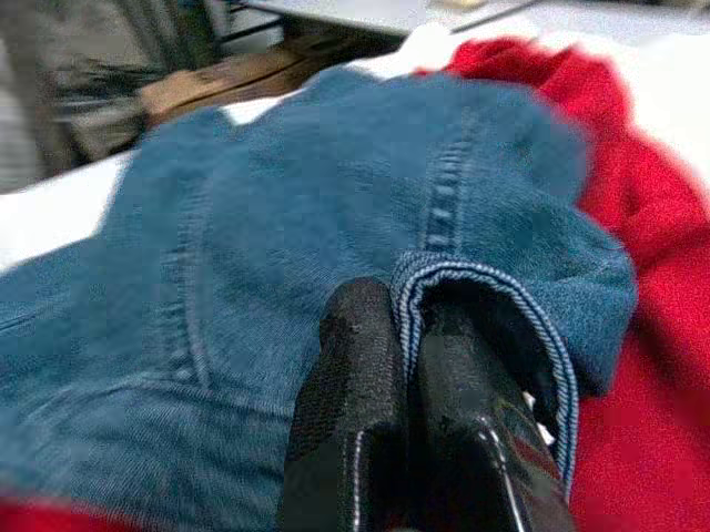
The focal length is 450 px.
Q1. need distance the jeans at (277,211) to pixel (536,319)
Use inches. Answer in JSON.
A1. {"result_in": 3.3}

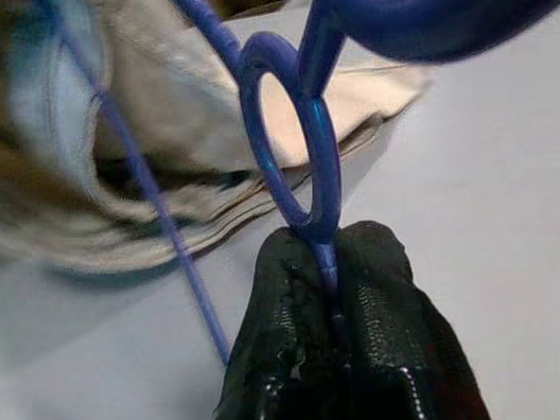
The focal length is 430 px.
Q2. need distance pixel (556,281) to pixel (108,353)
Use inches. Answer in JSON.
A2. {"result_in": 8.4}

